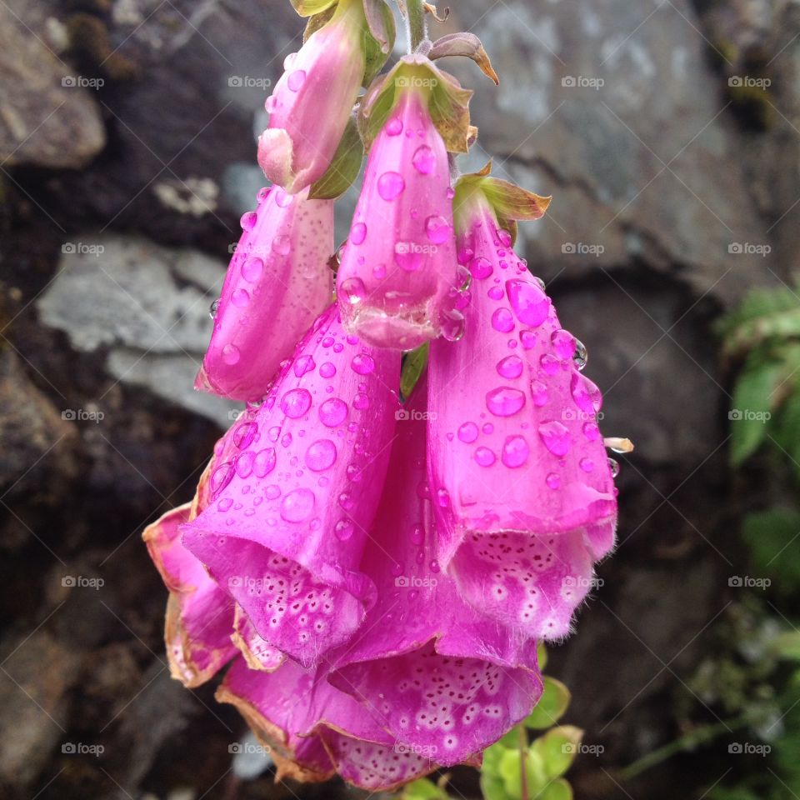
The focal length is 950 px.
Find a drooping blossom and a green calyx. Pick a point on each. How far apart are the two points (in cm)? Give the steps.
Drooping blossom: pixel (515, 447), depth ≈ 9.3 cm
Green calyx: pixel (432, 93), depth ≈ 9.7 cm
Difference across the image ≈ 3.7 cm
Depth difference = 9.7 - 9.3 = 0.4 cm
Total distance = √(difference across the image² + depth difference²) = √(3.7² + 0.4²) = 3.7 cm
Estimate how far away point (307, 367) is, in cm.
10.0
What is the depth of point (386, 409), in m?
0.10
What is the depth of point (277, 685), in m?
0.11
